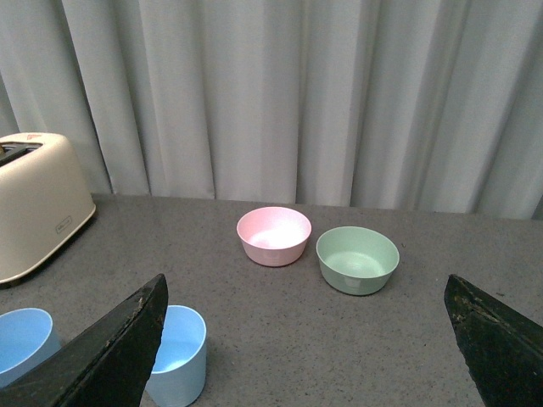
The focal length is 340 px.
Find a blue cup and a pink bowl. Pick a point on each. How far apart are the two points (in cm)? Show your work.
Blue cup: at (29, 338), depth ≈ 35.6 cm
Pink bowl: at (274, 233), depth ≈ 59.6 cm
Offset across the image ≈ 27.9 cm
Depth offset = 59.6 − 35.6 = 24.0 cm
Distance = √(offset across the image² + depth offset²) = √(27.9² + 24.0²) = 36.8 cm
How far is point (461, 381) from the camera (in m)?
0.362
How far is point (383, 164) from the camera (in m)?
0.673
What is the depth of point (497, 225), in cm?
62.8
